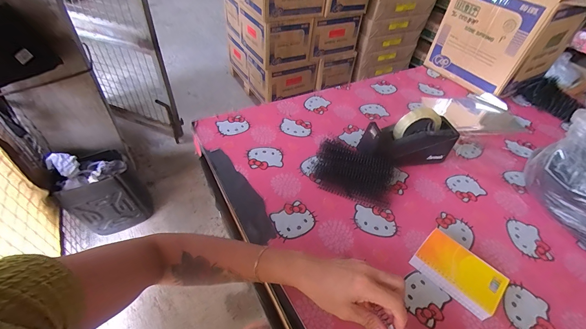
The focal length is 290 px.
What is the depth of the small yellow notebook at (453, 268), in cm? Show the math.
Edge pixels: (421, 244), (499, 302)
True size ≈ 16.4 cm
Size in the image = √((499 − 421)² + (302 − 244)²) = 97 px
Distance from the camera = focal length × true size ÷ size in the image = 290 × 16.4 ÷ 97 = 49.0 cm
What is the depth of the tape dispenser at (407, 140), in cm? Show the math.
Edge pixels: (357, 144), (459, 135)
True size ≈ 23.2 cm
Size in the image = √((459 − 357)² + (144 − 135)²) = 102 px
Distance from the camera = focal length × true size ÷ size in the image = 290 × 23.2 ÷ 102 = 66.0 cm
